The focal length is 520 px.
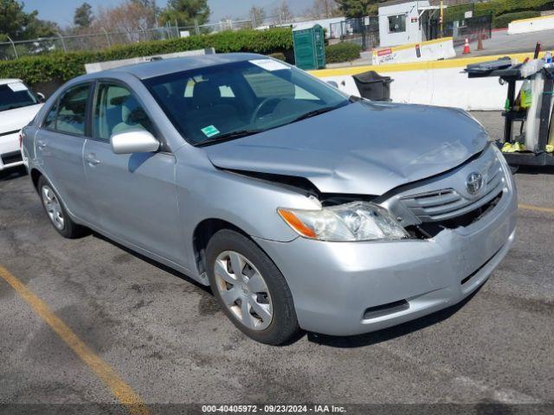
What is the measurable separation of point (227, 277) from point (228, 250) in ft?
0.71

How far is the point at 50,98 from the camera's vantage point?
5254 mm

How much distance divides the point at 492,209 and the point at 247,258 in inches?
56.8

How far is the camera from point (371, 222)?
262 cm

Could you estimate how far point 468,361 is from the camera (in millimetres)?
2834

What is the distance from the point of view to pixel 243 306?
125 inches

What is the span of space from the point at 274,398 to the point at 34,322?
2.16 meters

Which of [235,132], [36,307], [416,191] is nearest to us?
[416,191]

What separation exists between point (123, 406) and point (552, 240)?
343 cm

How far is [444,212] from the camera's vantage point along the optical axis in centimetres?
273

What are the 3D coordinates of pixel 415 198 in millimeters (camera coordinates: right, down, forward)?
(721, -47, 2703)

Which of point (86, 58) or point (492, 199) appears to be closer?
point (492, 199)

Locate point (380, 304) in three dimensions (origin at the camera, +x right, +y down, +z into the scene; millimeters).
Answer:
(522, 491, 2629)

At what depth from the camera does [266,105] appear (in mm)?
3873

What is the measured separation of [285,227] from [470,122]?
164 cm

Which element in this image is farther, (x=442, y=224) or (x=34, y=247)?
(x=34, y=247)

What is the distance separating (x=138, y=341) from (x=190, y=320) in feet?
1.22

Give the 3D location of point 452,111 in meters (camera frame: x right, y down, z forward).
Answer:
(1.25, -0.69, 3.71)

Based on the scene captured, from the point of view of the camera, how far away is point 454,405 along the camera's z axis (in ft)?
8.34

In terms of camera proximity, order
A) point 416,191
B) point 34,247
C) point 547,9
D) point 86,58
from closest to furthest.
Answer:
point 416,191 < point 34,247 < point 86,58 < point 547,9

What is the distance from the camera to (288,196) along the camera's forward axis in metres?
2.69

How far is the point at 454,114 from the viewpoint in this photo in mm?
3594

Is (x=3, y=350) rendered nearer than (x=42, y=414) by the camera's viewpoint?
No
